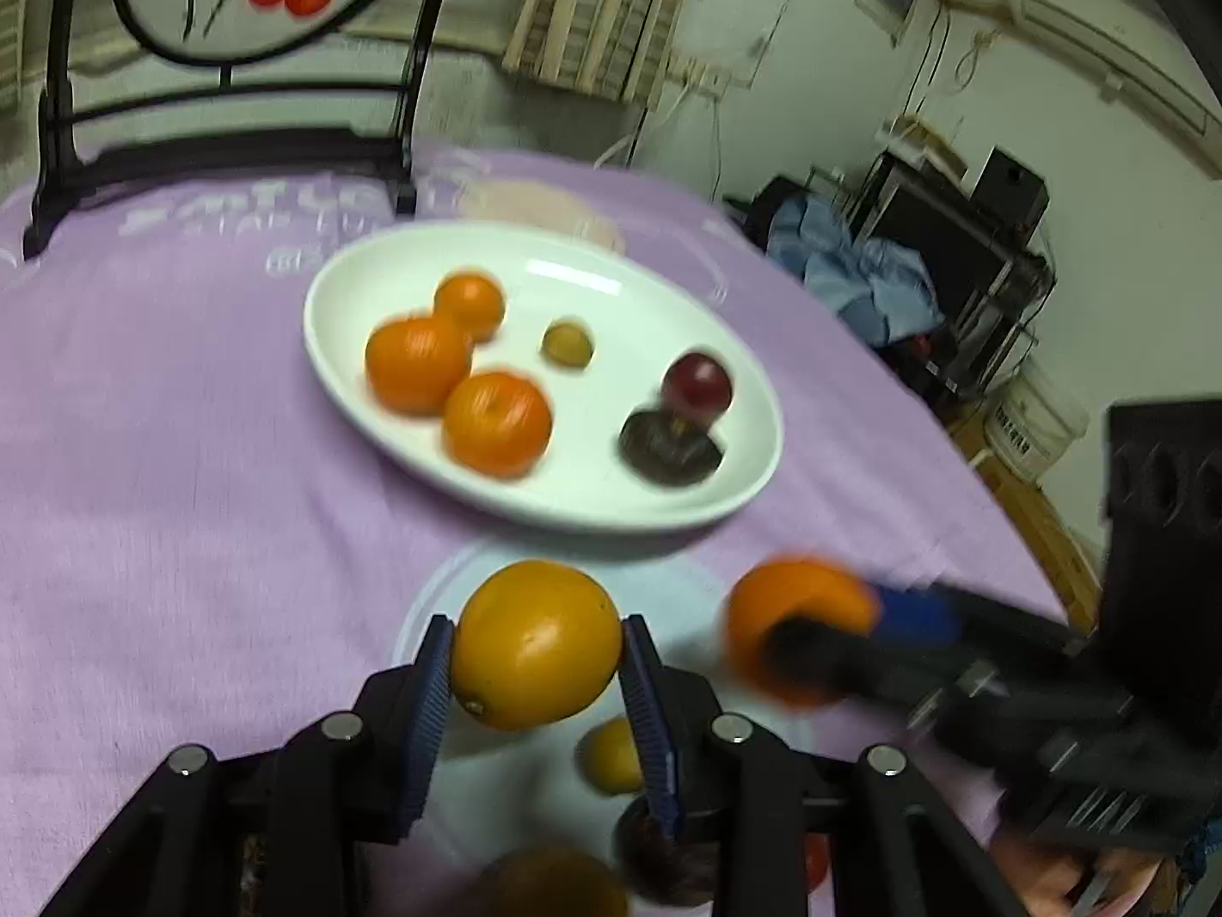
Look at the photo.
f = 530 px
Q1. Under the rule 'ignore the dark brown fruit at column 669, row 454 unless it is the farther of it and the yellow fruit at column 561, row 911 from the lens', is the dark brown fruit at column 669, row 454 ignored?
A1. no

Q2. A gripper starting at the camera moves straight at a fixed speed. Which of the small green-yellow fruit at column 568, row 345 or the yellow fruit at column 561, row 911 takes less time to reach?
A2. the yellow fruit

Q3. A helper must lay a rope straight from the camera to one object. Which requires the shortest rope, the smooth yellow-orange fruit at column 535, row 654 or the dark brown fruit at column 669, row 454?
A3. the smooth yellow-orange fruit

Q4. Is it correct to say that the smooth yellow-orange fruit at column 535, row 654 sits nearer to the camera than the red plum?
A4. yes

